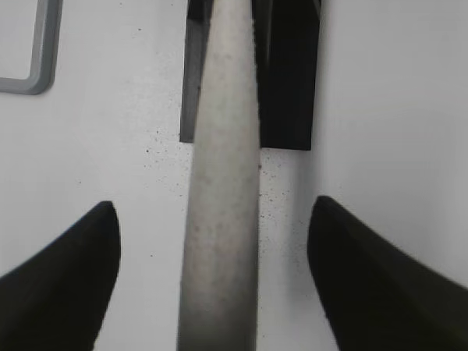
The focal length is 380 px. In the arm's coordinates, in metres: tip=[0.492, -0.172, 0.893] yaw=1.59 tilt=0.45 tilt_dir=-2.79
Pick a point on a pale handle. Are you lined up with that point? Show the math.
Pale handle: pixel (222, 179)
Going straight down, the gripper lands at: (216, 229)
Gap right in the image ≈ 0.006 m
Gap up in the image ≈ 0.019 m
Image right, in the arm's axes = (cos(yaw), sin(yaw)) = (cos(1.59), sin(1.59)) = (-0.019, 1.000)
Image up, in the arm's axes = (-sin(yaw), cos(yaw)) = (-1.000, -0.019)
Move = gap right × image right + gap up × image up = 0.006 × (-0.019, 1.000) + 0.019 × (-1.000, -0.019) = (-0.019, 0.006) m
Target = tip + move = (0.492, -0.172) + (-0.019, 0.006) = (0.473, -0.166) m
Length of the move = √((-0.019)² + 0.006²) = 0.01992 m
Lined up (within 0.02 m)? 0.01992 < 0.02, so yes
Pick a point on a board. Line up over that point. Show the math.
Board: pixel (40, 73)
Going straight down, the gripper lands at: (216, 229)
Gap right in the image ≈ -0.124 m
Gap up in the image ≈ 0.071 m
Image right, in the arm's axes = (cos(yaw), sin(yaw)) = (cos(1.59), sin(1.59)) = (-0.019, 1.000)
Image up, in the arm's axes = (-sin(yaw), cos(yaw)) = (-1.000, -0.019)
Move = gap right × image right + gap up × image up = -0.124 × (-0.019, 1.000) + 0.071 × (-1.000, -0.019) = (-0.069, -0.125) m
Target = tip + move = (0.492, -0.172) + (-0.069, -0.125) = (0.423, -0.297) m
Length of the move = √((-0.069)² + (-0.125)²) = 0.143 m
Lined up to begin with (within 0.02 m)? 0.143 ≥ 0.02, so no
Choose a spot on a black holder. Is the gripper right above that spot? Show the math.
Black holder: pixel (285, 63)
Going straight down, the gripper lands at: (216, 229)
Gap right in the image ≈ 0.025 m
Gap up in the image ≈ 0.076 m
Image right, in the arm's axes = (cos(yaw), sin(yaw)) = (cos(1.59), sin(1.59)) = (-0.019, 1.000)
Image up, in the arm's axes = (-sin(yaw), cos(yaw)) = (-1.000, -0.019)
Move = gap right × image right + gap up × image up = 0.025 × (-0.019, 1.000) + 0.076 × (-1.000, -0.019) = (-0.076, 0.024) m
Target = tip + move = (0.492, -0.172) + (-0.076, 0.024) = (0.416, -0.148) m
Length of the move = √((-0.076)² + 0.024²) = 0.080 m
Lined up (within 0.02 m)? 0.080 ≥ 0.02, so no
